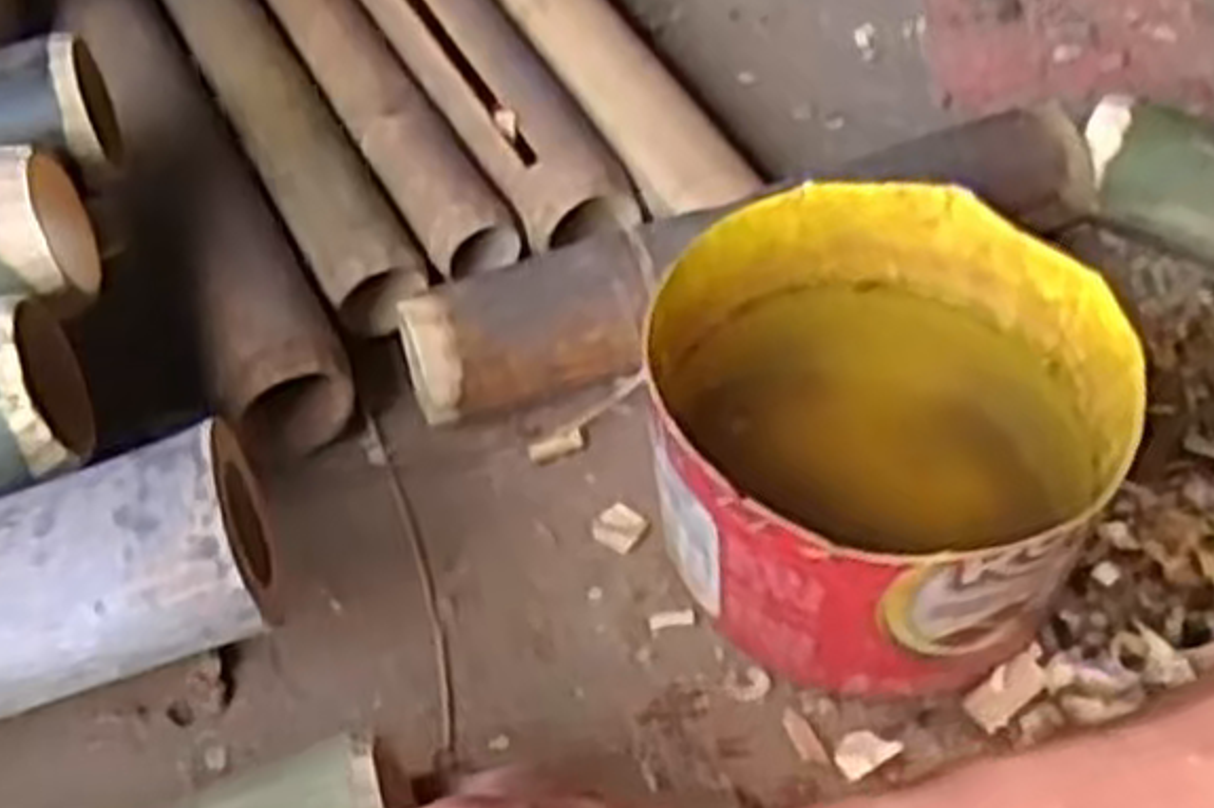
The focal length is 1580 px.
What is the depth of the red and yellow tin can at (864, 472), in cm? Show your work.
Edges: (894, 181), (894, 700)
True size ≈ 17.7 cm
Apparent size = 700 - 181 = 519 px
Depth = focal length × true size / apparent size = 1580 × 17.7 / 519 = 53.9 cm
